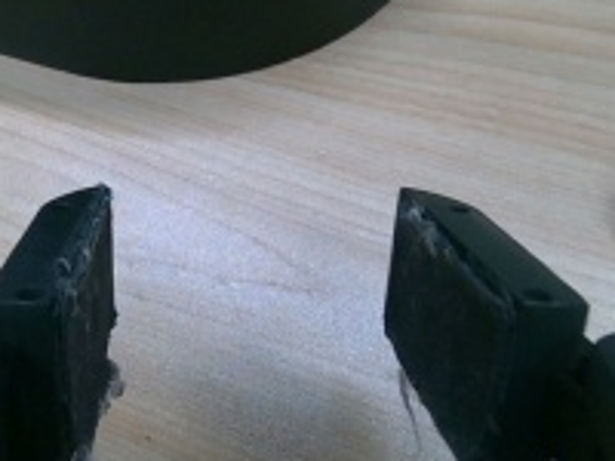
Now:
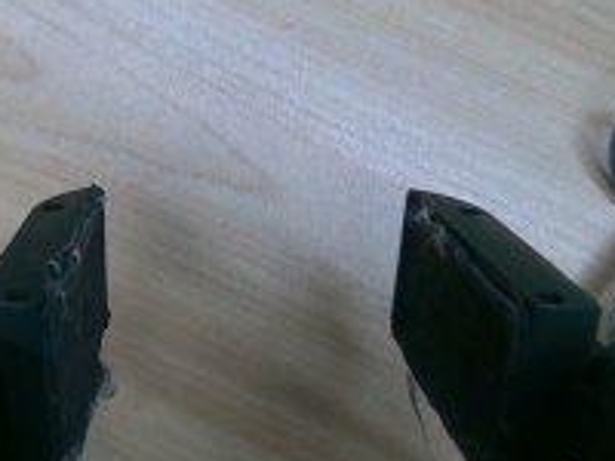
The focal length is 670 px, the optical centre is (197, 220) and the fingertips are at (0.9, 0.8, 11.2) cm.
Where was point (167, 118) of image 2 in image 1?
[222, 236]
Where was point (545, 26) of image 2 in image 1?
[550, 133]
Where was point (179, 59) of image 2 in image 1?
[230, 192]
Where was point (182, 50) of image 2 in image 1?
[233, 185]
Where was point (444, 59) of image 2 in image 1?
[463, 169]
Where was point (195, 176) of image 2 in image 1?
[246, 282]
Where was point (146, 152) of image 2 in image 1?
[204, 265]
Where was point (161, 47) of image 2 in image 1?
[214, 184]
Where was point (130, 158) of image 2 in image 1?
[190, 270]
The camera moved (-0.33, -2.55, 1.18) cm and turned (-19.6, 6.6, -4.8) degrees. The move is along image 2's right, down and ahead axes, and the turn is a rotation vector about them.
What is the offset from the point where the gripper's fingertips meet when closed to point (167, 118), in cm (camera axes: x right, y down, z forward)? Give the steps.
Match in image 1: (222, 236)
Lens distortion: small
Corrected for the turn = (222, 236) rotated by (19.6, -6.6, 4.8) degrees = (152, -2)
Disparity in y = -2 - 118 = -120 px
Pixels from centre = -2 - 220 = -222 px
Depth = (focal length * move down - pixels from centre * move ahead) / disparity = (670 * (-2.55) - (-222) * 1.18) / (-120) = (-1708.5 - (-261.96)) / (-120) = -1446.54 / (-120) = 12.1 cm
Right of the camera = (x - centre x) * depth / focal length = (167 - 197) * 12.1 / 670 = -0.5 cm
Down from the camera = (y - centre y) * depth / focal length = (118 - 220) * 12.1 / 670 = -1.8 cm
From the fingertips = (right, down, depth) - fingertips = (-0.5, -1.8, 12.1) - (0.9, 0.8, 11.2) = (-1.4, -2.6, 0.9) cm
Between the fingers? no
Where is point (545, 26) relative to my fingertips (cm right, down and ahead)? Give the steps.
Match in image 1: (550, 133)
Lens distortion: small
Corrected for the turn = (550, 133) rotated by (19.6, -6.6, 4.8) degrees = (502, -79)
Disparity in y = -79 - 26 = -105 px
Pixels from centre = -79 - 220 = -299 px
Depth = (focal length * move down - pixels from centre * move ahead) / disparity = (670 * (-2.55) - (-299) * 1.18) / (-105) = (-1708.5 - (-352.82)) / (-105) = -1355.68 / (-105) = 12.9 cm
Right of the camera = (x - centre x) * depth / focal length = (545 - 197) * 12.9 / 670 = 6.7 cm
Down from the camera = (y - centre y) * depth / focal length = (26 - 220) * 12.9 / 670 = -3.7 cm
From the fingertips = (right, down, depth) - fingertips = (6.7, -3.7, 12.9) - (0.9, 0.8, 11.2) = (5.8, -4.5, 1.7) cm
Between the fingers? no
